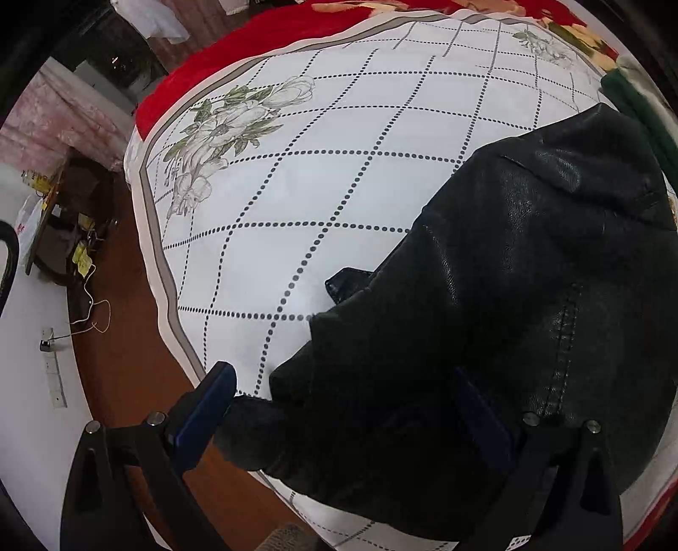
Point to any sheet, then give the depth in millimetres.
(339, 161), 156 mm
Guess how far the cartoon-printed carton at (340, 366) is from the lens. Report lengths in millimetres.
not in this picture
